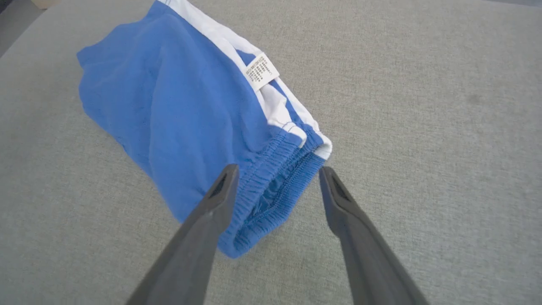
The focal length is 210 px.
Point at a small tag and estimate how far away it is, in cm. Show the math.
Pixel: (260, 72)
Endpoints: (248, 79), (271, 63)
Apparent span = √((271 − 248)² + (79 − 63)²) = 28 px
Real span ≈ 2.4 cm
Depth = focal length × real span / apparent span = 210 × 2.4 / 28 = 18.0 cm
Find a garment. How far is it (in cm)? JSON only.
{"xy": [168, 94], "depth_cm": 17.7}
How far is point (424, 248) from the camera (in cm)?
14.5
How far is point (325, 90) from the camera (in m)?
0.200
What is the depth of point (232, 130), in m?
0.161
